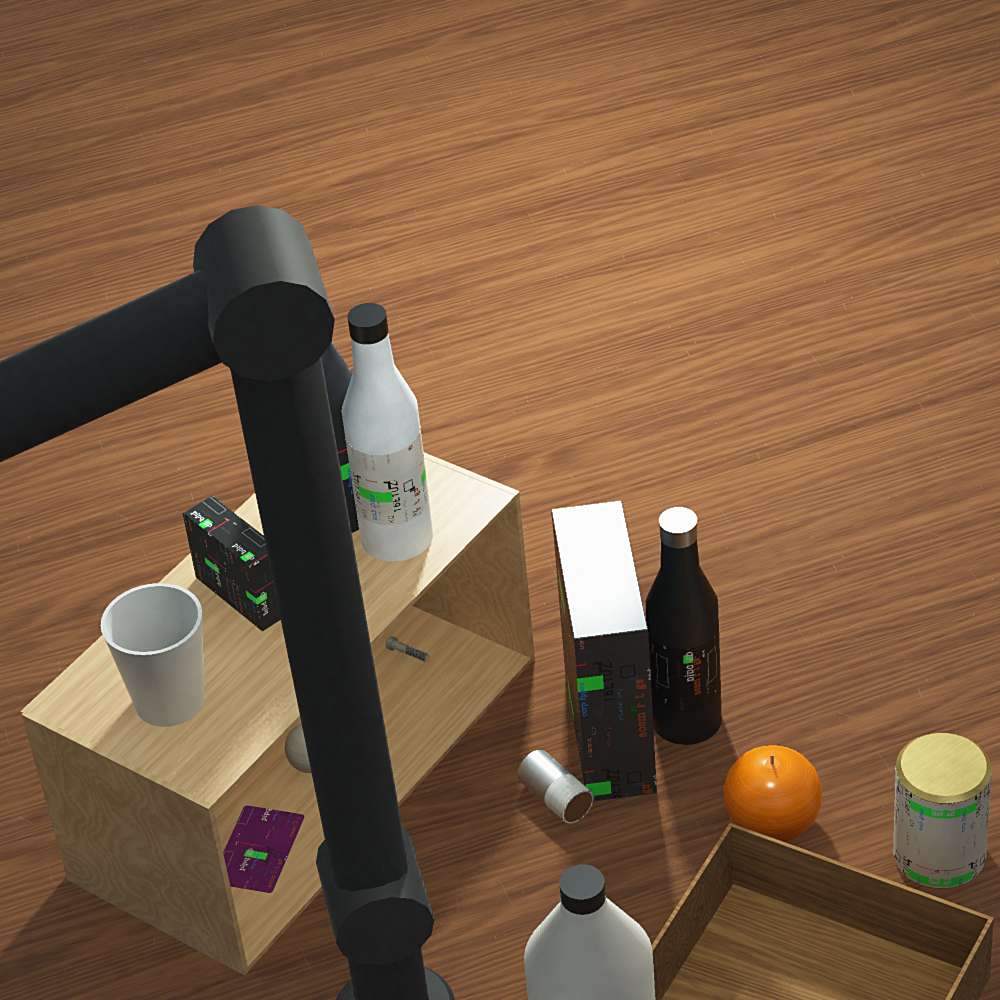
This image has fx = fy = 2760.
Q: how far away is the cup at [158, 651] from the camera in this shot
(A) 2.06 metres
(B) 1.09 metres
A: A
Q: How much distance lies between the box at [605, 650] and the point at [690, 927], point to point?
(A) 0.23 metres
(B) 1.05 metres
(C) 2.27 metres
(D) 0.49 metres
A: A
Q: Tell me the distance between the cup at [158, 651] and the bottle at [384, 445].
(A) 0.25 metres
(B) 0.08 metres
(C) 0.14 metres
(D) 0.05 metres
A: A
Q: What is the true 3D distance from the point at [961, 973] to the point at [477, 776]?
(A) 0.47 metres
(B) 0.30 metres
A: A
